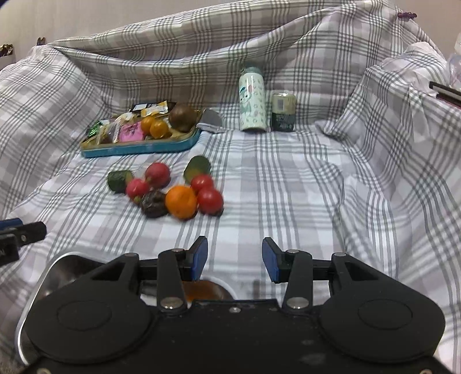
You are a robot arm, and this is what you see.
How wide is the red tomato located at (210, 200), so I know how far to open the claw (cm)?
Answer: 3.3 centimetres
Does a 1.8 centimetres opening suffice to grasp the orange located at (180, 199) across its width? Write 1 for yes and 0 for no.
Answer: 0
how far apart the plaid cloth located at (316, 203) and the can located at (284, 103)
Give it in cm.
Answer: 28.0 centimetres
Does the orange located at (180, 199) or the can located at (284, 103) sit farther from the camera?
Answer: the can
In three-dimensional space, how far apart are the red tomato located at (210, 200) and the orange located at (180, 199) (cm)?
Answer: 3.9 centimetres
